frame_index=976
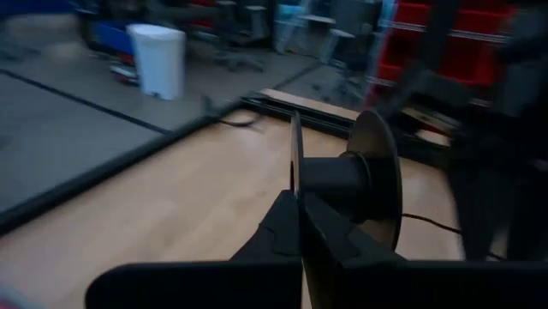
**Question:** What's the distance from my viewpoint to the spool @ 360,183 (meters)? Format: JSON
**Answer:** {"estimate_m": 0.131}

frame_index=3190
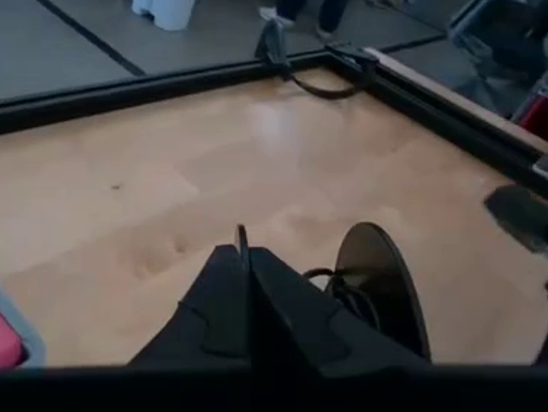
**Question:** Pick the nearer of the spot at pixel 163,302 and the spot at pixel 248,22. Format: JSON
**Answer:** {"estimate": "spot at pixel 163,302"}

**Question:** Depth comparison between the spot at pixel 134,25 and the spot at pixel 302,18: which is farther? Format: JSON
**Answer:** {"estimate": "spot at pixel 302,18"}

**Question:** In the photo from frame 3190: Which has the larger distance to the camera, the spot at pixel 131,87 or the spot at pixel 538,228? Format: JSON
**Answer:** {"estimate": "spot at pixel 131,87"}

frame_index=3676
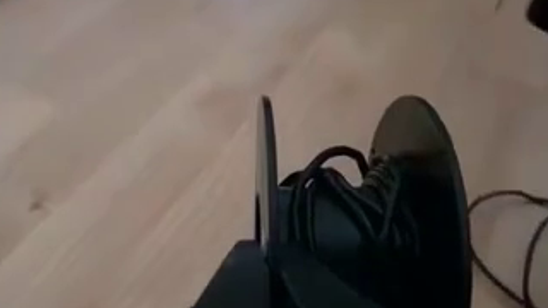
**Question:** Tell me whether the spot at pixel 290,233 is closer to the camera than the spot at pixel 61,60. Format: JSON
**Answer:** {"estimate": true}

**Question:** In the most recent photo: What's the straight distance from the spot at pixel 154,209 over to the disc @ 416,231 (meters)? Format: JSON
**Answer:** {"estimate_m": 0.142}

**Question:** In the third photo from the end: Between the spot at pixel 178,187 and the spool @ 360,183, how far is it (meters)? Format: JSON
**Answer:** {"estimate_m": 0.352}

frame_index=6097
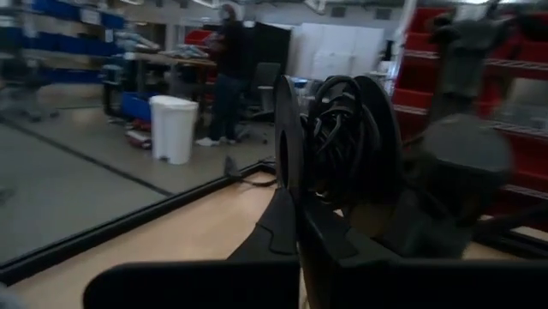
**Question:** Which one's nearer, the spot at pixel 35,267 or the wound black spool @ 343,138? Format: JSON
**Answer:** {"estimate": "wound black spool @ 343,138"}

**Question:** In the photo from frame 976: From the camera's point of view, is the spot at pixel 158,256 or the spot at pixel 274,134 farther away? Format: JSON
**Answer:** {"estimate": "spot at pixel 274,134"}

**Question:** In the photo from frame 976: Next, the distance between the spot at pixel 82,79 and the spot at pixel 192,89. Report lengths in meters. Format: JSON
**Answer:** {"estimate_m": 1.154}

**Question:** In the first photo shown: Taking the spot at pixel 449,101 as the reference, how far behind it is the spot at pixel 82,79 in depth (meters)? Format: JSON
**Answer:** {"estimate_m": 2.722}

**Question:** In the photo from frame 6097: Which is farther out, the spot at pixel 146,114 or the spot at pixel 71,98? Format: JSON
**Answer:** {"estimate": "spot at pixel 71,98"}

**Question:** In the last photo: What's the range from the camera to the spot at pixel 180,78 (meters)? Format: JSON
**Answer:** {"estimate_m": 3.628}

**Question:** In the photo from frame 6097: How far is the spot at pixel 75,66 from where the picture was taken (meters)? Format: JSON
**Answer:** {"estimate_m": 4.587}

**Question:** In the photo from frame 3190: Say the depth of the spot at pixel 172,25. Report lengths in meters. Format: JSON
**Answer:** {"estimate_m": 2.698}

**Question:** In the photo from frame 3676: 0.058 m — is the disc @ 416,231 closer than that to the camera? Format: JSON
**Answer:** {"estimate": false}

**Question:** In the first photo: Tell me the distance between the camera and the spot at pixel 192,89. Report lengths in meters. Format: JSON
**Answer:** {"estimate_m": 2.966}

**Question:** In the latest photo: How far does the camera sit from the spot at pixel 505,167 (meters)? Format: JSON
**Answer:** {"estimate_m": 0.195}

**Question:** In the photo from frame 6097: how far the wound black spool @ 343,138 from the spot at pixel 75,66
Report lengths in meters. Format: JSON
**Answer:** {"estimate_m": 5.807}

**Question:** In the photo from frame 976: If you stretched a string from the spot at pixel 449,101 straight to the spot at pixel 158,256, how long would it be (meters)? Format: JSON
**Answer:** {"estimate_m": 0.321}

